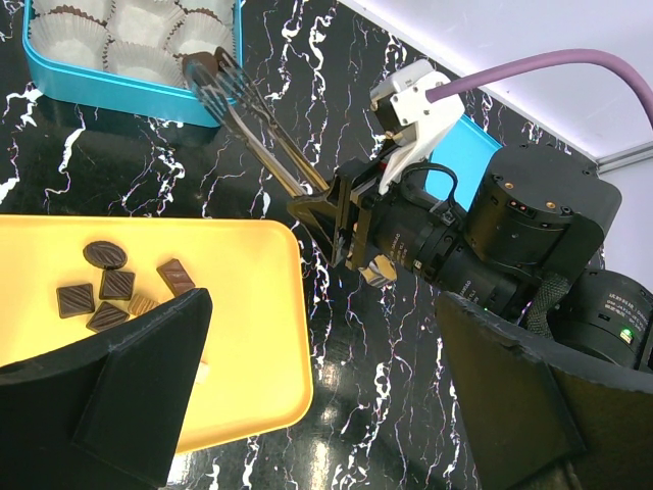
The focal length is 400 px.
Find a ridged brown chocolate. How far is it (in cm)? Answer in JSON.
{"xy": [107, 255], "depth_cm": 35.5}
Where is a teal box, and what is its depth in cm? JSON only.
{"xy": [64, 82], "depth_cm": 34.4}
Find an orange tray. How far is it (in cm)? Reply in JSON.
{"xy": [257, 388], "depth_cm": 41.5}
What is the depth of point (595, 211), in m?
0.194
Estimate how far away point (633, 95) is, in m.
0.731
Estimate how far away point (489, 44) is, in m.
0.657
